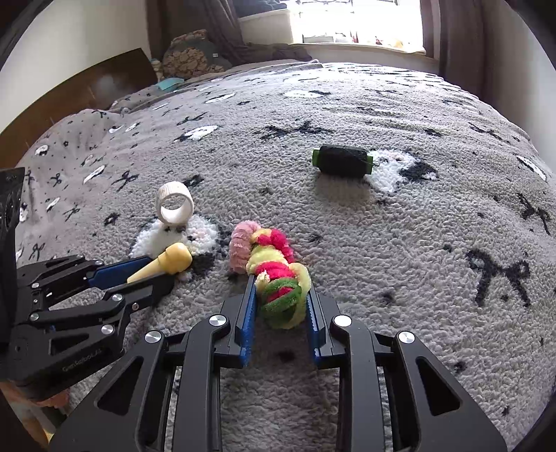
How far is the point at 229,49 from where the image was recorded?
1.106m

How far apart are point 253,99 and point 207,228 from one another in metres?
0.364

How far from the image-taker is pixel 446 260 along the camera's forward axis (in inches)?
4.35

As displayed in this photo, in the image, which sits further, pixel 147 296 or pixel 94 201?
pixel 94 201

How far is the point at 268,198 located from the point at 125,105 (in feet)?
3.873

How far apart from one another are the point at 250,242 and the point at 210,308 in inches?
1.95

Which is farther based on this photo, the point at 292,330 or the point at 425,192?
the point at 425,192

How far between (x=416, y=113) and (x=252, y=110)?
0.299 meters

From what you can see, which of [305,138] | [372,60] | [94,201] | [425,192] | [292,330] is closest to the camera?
[292,330]

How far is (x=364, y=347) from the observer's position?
62mm

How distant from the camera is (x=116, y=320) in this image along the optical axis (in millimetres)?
82

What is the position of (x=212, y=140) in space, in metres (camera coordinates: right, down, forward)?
(-0.095, -0.129, 0.287)

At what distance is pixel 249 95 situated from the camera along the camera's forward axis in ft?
1.438

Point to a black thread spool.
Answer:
(343, 160)

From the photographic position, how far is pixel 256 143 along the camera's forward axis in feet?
0.825

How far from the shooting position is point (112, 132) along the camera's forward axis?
25.45 inches

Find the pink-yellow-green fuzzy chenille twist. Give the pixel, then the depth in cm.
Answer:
(274, 274), 10.9 cm

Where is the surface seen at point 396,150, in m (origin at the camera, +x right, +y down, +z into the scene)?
(0.132, -0.087, 0.200)

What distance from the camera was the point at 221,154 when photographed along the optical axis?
25.0cm
